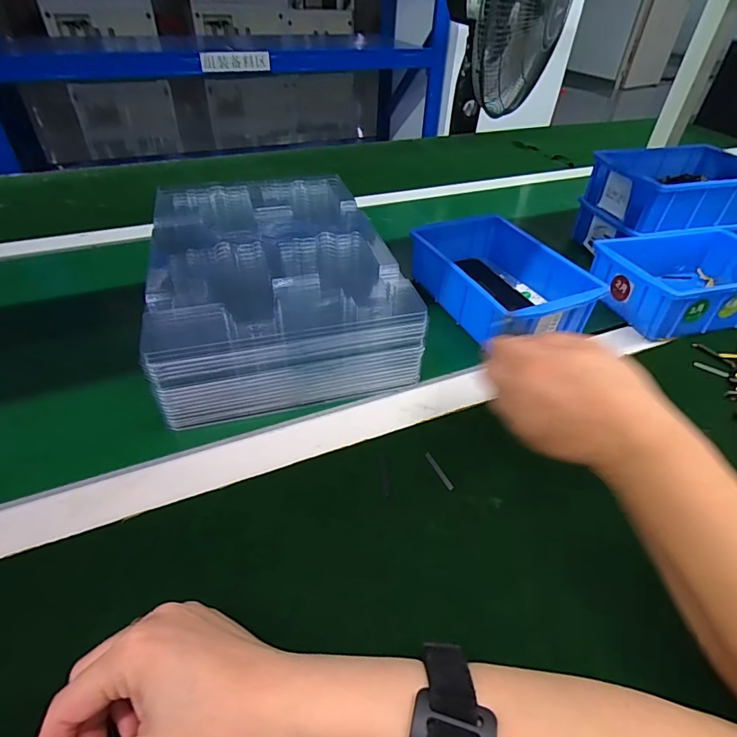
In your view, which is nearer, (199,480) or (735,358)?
(199,480)

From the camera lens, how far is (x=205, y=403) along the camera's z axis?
0.367 m

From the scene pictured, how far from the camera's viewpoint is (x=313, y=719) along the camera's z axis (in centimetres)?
19.3

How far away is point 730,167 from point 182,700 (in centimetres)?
83.5

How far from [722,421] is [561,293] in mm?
197

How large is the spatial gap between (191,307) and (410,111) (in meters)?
2.357

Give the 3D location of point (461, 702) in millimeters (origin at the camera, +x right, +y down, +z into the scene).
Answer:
(40, 146, 196)

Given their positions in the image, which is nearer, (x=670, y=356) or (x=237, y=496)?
(x=237, y=496)

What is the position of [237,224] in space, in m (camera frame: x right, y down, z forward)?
(-0.164, -0.180, 0.561)

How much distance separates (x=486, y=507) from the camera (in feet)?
1.089

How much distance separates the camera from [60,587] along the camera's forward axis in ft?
0.885

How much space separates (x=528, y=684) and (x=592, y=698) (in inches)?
1.06

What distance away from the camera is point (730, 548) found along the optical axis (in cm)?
22.1

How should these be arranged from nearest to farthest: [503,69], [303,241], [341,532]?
[341,532], [303,241], [503,69]

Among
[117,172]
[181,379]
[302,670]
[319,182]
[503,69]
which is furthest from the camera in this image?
[503,69]

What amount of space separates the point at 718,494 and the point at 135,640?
0.963 ft

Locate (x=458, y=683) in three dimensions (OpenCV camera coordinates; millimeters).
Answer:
(41, 144, 205)

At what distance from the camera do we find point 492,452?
0.364 metres

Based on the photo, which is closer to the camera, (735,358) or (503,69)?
(735,358)

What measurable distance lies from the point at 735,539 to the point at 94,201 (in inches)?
32.29

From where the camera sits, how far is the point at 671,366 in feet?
1.508

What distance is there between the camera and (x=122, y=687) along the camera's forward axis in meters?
0.200

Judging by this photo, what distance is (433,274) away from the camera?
0.514m
